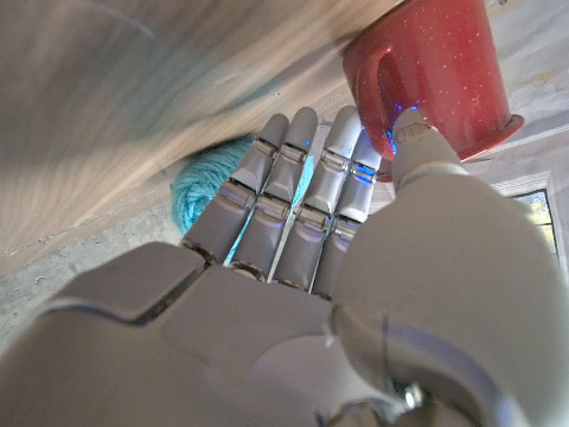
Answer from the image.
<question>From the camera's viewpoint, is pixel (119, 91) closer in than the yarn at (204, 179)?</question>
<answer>yes</answer>
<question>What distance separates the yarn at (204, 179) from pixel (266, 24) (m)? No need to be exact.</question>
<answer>0.15</answer>
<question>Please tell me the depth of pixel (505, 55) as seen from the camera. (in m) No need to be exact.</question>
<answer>0.43</answer>
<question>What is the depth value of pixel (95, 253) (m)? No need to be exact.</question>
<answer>0.49</answer>
